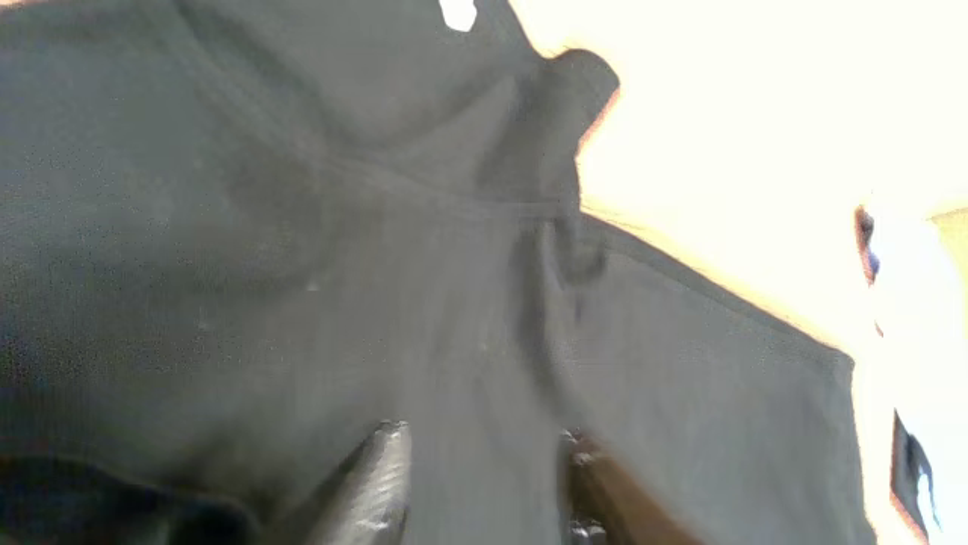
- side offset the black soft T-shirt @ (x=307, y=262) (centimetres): left: 6.2
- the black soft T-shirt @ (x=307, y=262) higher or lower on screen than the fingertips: higher
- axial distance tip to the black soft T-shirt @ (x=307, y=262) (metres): 0.087
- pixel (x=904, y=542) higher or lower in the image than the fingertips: lower
